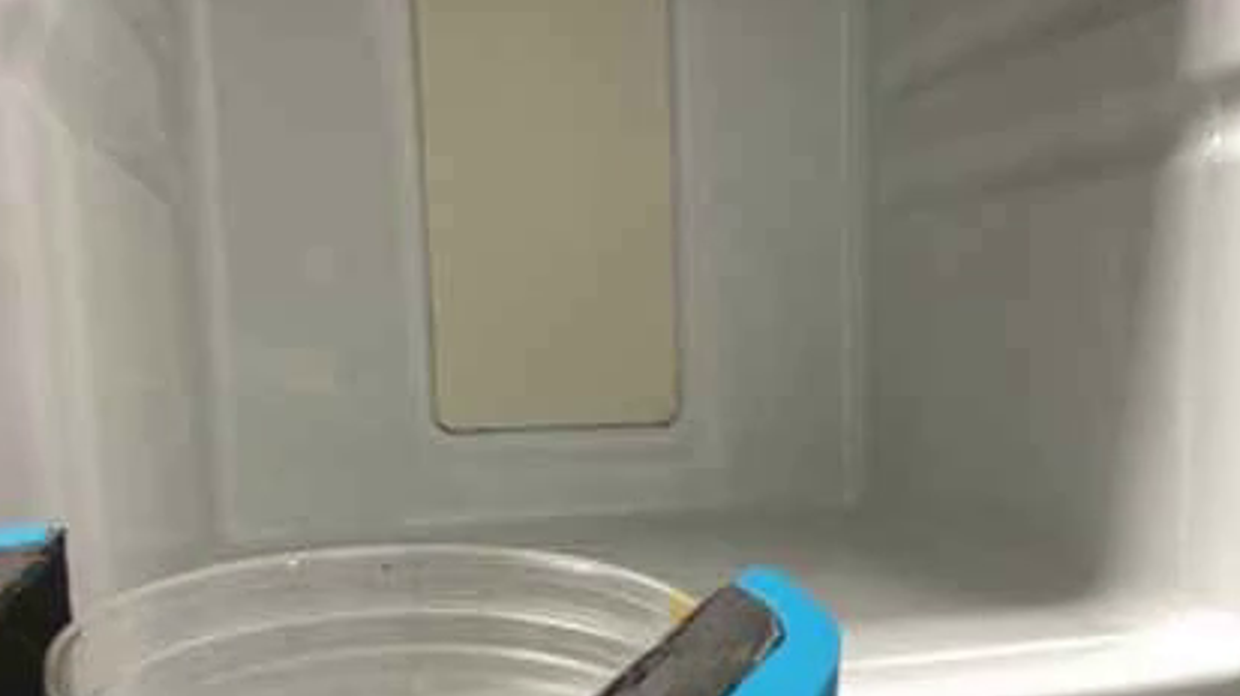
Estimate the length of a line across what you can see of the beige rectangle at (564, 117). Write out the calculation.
Physical span ≈ 9.5 cm
Opposite edges: (422, 122), (671, 114)
Span in pixels = √((671 − 422)² + (122 − 114)²) = 249 px
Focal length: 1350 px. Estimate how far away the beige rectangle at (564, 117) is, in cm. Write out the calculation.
Distance = focal length × physical span / span in pixels = 1350 × 9.5 / 249 = 51.5 cm
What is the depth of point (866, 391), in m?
0.57
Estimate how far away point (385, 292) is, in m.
0.52
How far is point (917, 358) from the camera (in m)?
0.52
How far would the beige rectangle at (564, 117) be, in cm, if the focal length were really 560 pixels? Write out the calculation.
Distance = focal length × physical span / span in pixels = 560 × 9.5 / 249 = 21.4 cm
